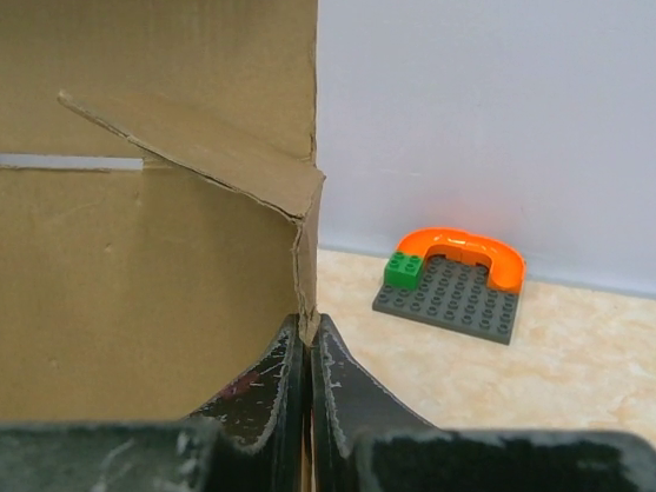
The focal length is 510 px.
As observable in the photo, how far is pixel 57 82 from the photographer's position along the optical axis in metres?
0.169

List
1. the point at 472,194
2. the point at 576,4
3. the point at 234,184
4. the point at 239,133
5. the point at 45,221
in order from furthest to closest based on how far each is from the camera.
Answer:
1. the point at 472,194
2. the point at 576,4
3. the point at 45,221
4. the point at 239,133
5. the point at 234,184

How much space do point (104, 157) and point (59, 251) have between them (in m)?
0.042

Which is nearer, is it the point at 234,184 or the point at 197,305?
the point at 234,184

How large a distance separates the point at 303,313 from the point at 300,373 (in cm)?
2.6

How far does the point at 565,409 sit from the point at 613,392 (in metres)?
0.046

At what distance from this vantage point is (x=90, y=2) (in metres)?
0.161

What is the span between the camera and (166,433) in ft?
0.108

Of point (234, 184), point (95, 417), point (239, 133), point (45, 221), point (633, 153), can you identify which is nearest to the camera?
point (234, 184)

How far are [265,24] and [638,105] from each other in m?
0.413

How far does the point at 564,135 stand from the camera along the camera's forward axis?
476mm

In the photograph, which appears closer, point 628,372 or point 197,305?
point 197,305

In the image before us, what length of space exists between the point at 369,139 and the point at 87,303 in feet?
1.292

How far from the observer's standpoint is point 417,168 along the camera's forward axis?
539 mm

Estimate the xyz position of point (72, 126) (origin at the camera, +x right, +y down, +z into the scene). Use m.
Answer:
(-0.087, -0.041, 0.172)

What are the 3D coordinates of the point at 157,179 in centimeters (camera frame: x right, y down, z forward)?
(-5.8, -2.3, 17.3)

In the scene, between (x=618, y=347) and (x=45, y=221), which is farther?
(x=618, y=347)

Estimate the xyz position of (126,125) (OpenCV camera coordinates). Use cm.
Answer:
(-6.3, -3.7, 15.8)

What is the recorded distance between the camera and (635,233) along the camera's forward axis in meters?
0.507

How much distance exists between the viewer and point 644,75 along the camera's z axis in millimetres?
430

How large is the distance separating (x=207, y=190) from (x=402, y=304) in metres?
0.338

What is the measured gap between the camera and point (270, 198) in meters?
0.131

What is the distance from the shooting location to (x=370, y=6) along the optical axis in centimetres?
46.5
